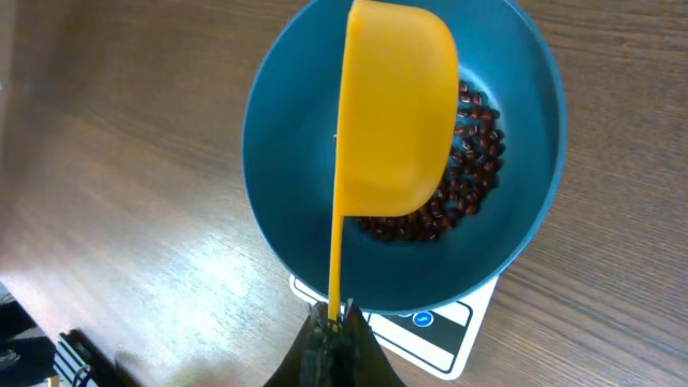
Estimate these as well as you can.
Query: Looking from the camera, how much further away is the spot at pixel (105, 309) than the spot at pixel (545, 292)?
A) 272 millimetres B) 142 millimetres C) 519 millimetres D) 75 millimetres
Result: A)
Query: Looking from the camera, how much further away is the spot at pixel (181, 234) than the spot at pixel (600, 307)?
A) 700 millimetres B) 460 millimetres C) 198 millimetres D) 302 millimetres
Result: C)
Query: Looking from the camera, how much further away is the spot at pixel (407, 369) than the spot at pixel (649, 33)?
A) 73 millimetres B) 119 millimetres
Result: A)
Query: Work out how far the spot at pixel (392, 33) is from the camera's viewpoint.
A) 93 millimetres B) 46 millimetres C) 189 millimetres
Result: A)
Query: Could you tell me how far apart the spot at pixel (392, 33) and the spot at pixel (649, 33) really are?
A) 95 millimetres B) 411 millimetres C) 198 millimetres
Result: C)
